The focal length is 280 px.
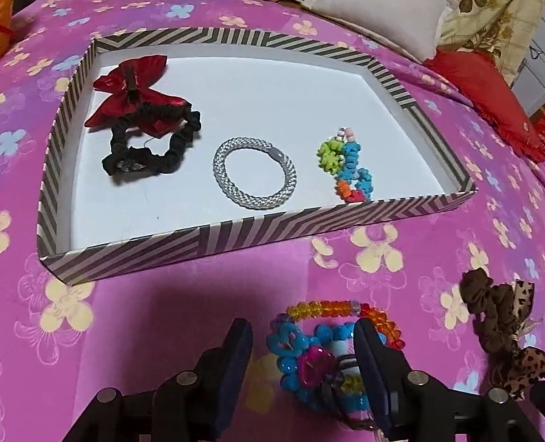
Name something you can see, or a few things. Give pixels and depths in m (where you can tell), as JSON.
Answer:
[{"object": "silver woven bracelet", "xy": [253, 174]}, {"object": "red bow scrunchie", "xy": [116, 105], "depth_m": 0.167}, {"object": "striped tray", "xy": [259, 235], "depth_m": 0.145}, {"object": "small colourful bead charm", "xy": [347, 166], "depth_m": 0.196}]

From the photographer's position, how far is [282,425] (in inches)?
4.44

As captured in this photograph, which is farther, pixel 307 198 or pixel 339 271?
pixel 307 198

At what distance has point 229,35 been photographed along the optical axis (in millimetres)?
242

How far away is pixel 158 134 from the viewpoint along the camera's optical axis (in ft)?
0.59

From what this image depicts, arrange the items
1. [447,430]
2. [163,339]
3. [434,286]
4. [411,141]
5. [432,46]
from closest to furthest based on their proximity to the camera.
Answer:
[447,430]
[163,339]
[434,286]
[411,141]
[432,46]

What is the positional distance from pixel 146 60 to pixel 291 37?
0.16 metres

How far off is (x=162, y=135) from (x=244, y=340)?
0.15 metres

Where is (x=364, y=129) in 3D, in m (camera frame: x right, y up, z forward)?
(0.089, 0.094, 0.260)

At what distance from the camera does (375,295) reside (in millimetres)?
167

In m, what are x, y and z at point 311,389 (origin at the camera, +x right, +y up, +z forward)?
(0.018, -0.083, 0.118)

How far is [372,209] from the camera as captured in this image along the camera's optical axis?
0.538 ft

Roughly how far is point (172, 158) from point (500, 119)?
28.50 inches

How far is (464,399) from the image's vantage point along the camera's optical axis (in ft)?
0.17

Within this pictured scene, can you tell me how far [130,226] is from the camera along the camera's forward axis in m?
0.15

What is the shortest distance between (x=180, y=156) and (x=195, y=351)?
0.392 feet

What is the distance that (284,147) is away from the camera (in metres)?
0.21

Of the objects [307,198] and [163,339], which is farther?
[307,198]
